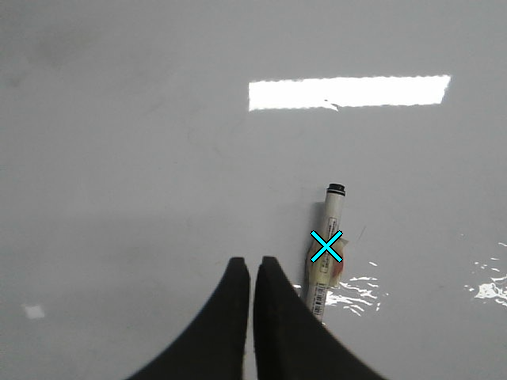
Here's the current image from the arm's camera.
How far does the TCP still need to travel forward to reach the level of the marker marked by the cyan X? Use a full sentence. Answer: Looking down the gripper's axis, the fingertips are behind the marker marked by the cyan X by 17.4cm.
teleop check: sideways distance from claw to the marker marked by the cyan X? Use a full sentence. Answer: The sideways correction needed to align the end effector with the marker marked by the cyan X is 6.1cm to the right.
